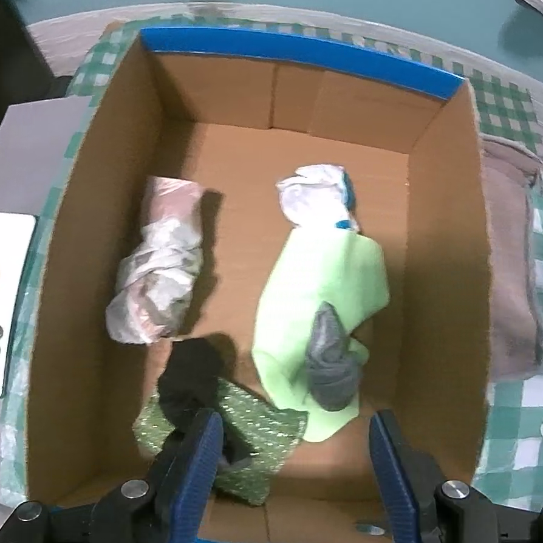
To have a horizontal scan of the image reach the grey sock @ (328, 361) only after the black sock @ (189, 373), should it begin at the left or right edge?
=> Left
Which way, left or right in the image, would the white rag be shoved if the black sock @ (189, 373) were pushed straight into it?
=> Right
